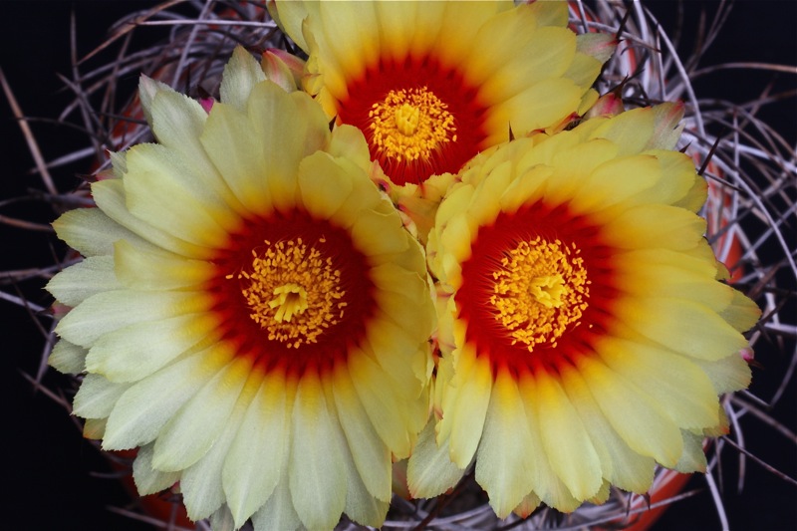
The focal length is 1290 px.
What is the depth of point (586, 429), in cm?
21.6
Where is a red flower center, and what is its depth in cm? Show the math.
Position in the image: (536, 289)
Opposite edges: (494, 373), (570, 213)
Size in the image = √((570 − 494)² + (373 − 213)²) = 177 px
Physical size ≈ 3.1 cm
Depth = focal length × physical size / size in the image = 1290 × 3.1 / 177 = 22.6 cm
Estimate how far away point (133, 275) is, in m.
0.204
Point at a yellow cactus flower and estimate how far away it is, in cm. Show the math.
Position in the image: (578, 319)
Opposite edges: (527, 513), (623, 113)
Size in the image = √((623 − 527)² + (513 − 113)²) = 411 px
Physical size ≈ 6.8 cm
Depth = focal length × physical size / size in the image = 1290 × 6.8 / 411 = 21.3 cm
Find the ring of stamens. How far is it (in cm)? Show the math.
Position in the image: (540, 291)
Opposite edges: (521, 342), (558, 240)
Size in the image = √((558 − 521)² + (342 − 240)²) = 109 px
Physical size ≈ 1.9 cm
Depth = focal length × physical size / size in the image = 1290 × 1.9 / 109 = 22.5 cm
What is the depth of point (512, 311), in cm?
22.4
